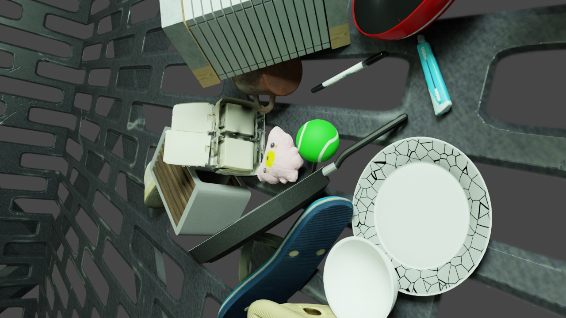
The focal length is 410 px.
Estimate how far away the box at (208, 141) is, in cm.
75.2
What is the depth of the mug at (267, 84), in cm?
73.0
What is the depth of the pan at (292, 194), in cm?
57.0
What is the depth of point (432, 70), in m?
0.50
